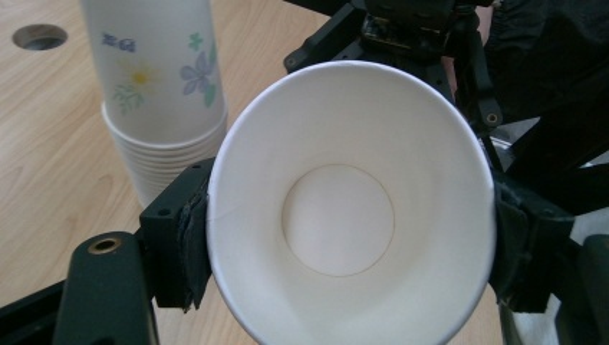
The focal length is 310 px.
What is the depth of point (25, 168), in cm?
25.0
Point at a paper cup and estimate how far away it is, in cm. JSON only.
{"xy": [338, 216], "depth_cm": 11.5}
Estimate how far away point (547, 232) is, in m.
0.066
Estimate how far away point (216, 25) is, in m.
0.420
